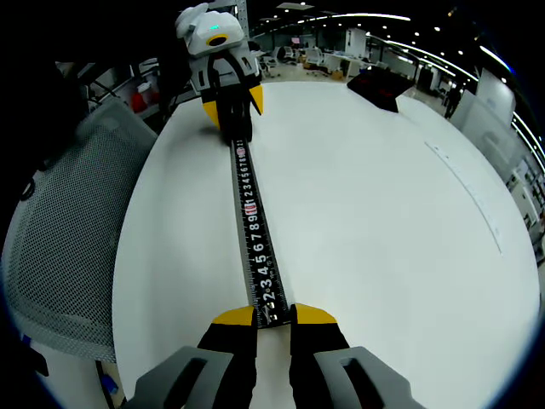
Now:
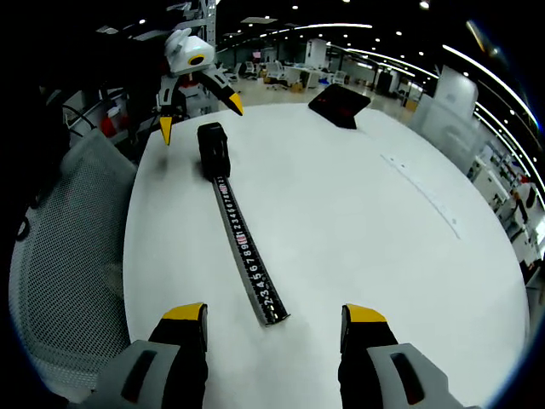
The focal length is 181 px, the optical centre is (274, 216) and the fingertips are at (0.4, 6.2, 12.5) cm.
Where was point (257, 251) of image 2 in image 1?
[267, 225]
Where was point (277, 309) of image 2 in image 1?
[278, 308]
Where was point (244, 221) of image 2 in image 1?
[258, 187]
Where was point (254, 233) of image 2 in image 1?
[269, 205]
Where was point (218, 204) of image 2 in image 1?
[231, 168]
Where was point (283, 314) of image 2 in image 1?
[283, 317]
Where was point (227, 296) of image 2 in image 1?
[222, 279]
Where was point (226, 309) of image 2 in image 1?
[217, 294]
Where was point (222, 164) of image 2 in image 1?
[242, 124]
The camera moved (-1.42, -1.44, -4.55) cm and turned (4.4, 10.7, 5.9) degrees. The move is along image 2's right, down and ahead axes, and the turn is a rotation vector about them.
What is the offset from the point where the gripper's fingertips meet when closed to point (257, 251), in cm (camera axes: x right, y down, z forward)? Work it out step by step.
Match in image 1: (267, 225)
Lens distortion: small
Without the rotation = (267, 225) rotated by (-4.4, -10.7, -5.9) degrees = (234, 242)
Parallax in x = 234 - 257 = -23 px
Pixels from centre = 234 - 274 = -40 px
Depth = (focal length · move right - pixels from centre · move ahead) / parallax = (181 · (-1.42) - (-40) · (-4.55)) / (-23) = (-257.02 - 182) / (-23) = -439.02 / (-23) = 19.1 cm
Right of the camera ≈ -1.9 cm
Down from the camera ≈ 3.8 cm
From the fingertips = (right, down, depth) - fingertips = (-1.9, 3.8, 19.1) - (0.4, 6.2, 12.5) = (-2.3, -2.4, 6.6) cm
Is that point where the fingertips would close? no
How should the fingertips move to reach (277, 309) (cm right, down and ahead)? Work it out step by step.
Match in image 1: (278, 308)
Lens distortion: small
Without the rotation = (278, 308) rotated by (-4.4, -10.7, -5.9) degrees = (254, 328)
Parallax in x = 254 - 277 = -23 px
Pixels from centre = 254 - 274 = -20 px
Depth = (focal length · move right - pixels from centre · move ahead) / parallax = (181 · (-1.42) - (-20) · (-4.55)) / (-23) = (-257.02 - 91) / (-23) = -348.02 / (-23) = 15.1 cm
Right of the camera ≈ 0.3 cm
Down from the camera ≈ 8.6 cm
From the fingertips = (right, down, depth) - fingertips = (0.3, 8.6, 15.1) - (0.4, 6.2, 12.5) = (-0.1, 2.4, 2.6) cm
Is that point where the fingertips would close? no
